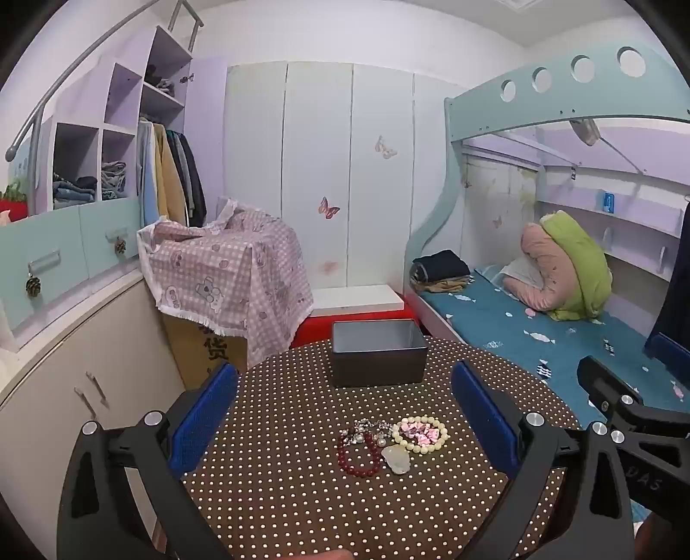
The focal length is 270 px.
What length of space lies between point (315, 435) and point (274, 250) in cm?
87.3

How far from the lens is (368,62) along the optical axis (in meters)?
1.242

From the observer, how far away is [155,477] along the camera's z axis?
0.134ft

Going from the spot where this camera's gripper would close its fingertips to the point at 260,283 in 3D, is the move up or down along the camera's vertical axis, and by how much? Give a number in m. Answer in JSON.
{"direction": "up", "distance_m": 0.054}

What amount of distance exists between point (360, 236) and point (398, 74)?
1.142 metres

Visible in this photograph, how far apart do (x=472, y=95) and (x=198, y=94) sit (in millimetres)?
1588

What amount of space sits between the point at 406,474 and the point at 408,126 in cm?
174.5

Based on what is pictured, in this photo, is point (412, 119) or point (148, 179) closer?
point (148, 179)

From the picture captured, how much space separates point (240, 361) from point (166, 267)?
46.5cm

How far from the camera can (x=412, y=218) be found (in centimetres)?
164.8

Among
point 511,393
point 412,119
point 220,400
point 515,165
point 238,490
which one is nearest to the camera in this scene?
point 220,400

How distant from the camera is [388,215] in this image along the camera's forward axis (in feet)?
5.328

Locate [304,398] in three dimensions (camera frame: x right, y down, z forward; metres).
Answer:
(-0.063, 0.164, 0.373)

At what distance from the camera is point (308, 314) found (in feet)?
4.575

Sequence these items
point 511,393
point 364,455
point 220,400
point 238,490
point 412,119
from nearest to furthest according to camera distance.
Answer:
1. point 220,400
2. point 238,490
3. point 364,455
4. point 511,393
5. point 412,119

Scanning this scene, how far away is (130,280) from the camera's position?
2.356 feet

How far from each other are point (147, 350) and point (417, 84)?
205.4 centimetres

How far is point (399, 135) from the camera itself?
145.0 centimetres

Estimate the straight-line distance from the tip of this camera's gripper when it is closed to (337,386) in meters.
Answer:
0.291

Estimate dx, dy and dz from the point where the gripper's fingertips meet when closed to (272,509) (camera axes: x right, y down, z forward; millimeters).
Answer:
(-77, 195, 69)

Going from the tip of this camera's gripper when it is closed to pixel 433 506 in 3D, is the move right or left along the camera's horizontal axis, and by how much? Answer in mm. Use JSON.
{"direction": "right", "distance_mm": 92}

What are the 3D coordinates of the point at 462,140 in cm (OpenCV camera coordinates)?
(71.8, -92.3, 136.3)

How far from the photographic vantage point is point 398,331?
437mm

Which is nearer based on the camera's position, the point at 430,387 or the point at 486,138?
the point at 430,387

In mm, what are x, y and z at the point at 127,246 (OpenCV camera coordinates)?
(-834, -162, 757)

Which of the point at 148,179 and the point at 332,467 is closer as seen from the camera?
the point at 332,467

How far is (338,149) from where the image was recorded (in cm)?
143.7
